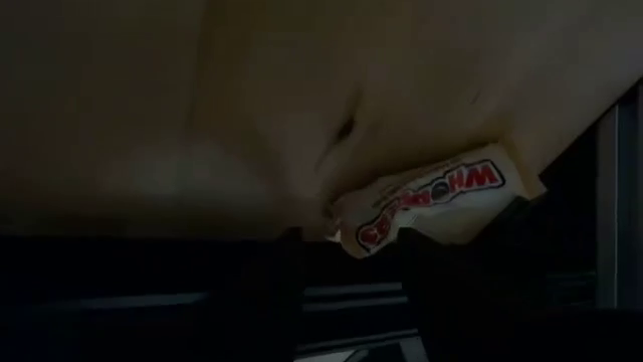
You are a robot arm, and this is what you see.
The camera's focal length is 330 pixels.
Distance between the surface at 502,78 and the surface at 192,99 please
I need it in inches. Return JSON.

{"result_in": 3.5}

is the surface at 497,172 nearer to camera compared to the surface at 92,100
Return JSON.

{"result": false}

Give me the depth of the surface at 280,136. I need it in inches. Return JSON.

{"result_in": 3.6}

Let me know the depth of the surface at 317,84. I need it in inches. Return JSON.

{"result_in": 3.3}

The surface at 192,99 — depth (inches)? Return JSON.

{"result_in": 2.9}

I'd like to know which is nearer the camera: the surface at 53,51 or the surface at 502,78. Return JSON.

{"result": "surface at 53,51"}

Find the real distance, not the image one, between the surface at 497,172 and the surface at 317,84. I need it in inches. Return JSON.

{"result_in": 3.0}

